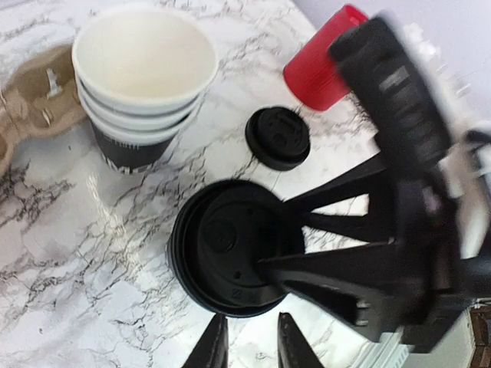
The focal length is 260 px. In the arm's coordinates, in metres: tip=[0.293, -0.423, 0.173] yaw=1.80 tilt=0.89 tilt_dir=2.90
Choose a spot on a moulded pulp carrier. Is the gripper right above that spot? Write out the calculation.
Moulded pulp carrier: at (34, 93)
Where the gripper would land: (210, 310)
Offset right in the picture: about -0.179 m
Offset up in the picture: about 0.183 m
Picture right, in the arm's axes = (cos(yaw), sin(yaw)) = (cos(1.80), sin(1.80)) = (-0.227, 0.974)
Picture up, in the arm's axes = (-sin(yaw), cos(yaw)) = (-0.974, -0.227)
Move = offset right * picture right + offset up * picture up = -0.179 * (-0.227, 0.974) + 0.183 * (-0.974, -0.227) = (-0.138, -0.216) m
New position = tip + move = (0.293, -0.423) + (-0.138, -0.216) = (0.155, -0.639) m
Length of the move = sqrt((-0.138)^2 + (-0.216)^2) = 0.256 m
Lined up (within 0.02 m)? 0.256 >= 0.02, so no
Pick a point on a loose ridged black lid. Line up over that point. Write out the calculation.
Loose ridged black lid: at (278, 138)
Where the gripper would land: (210, 310)
Offset right in the picture: about 0.111 m
Offset up in the picture: about 0.180 m
Picture right, in the arm's axes = (cos(yaw), sin(yaw)) = (cos(1.80), sin(1.80)) = (-0.227, 0.974)
Picture up, in the arm's axes = (-sin(yaw), cos(yaw)) = (-0.974, -0.227)
Move = offset right * picture right + offset up * picture up = 0.111 * (-0.227, 0.974) + 0.180 * (-0.974, -0.227) = (-0.201, 0.067) m
New position = tip + move = (0.293, -0.423) + (-0.201, 0.067) = (0.092, -0.356) m
Length of the move = sqrt((-0.201)^2 + 0.067^2) = 0.212 m
Lined up to begin with (within 0.02 m)? 0.212 >= 0.02, so no
